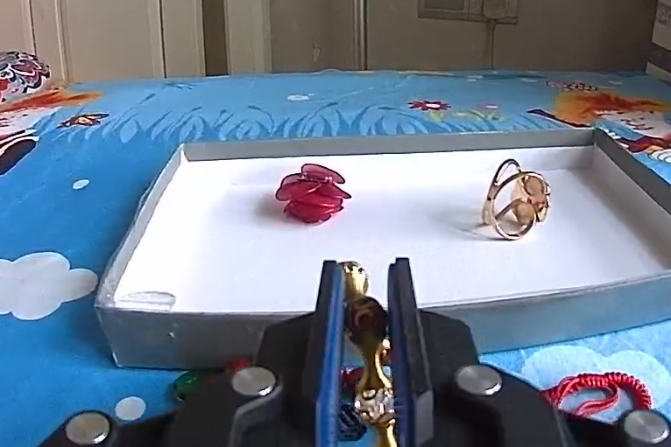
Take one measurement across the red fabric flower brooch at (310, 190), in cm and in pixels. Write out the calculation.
True size ≈ 3.2 cm
Opposite edges: (298, 172), (329, 217)
Size in pixels = √((329 - 298)² + (217 - 172)²) = 55 px
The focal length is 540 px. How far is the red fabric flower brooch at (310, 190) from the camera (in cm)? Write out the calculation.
Depth = focal length · true size / size in pixels = 540 · 3.2 / 55 = 31.4 cm
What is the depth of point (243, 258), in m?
0.270
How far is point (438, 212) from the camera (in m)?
0.314
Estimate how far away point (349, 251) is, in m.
0.278
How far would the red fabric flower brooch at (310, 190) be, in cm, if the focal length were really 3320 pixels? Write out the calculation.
Depth = focal length · true size / size in pixels = 3320 · 3.2 / 55 = 193.2 cm
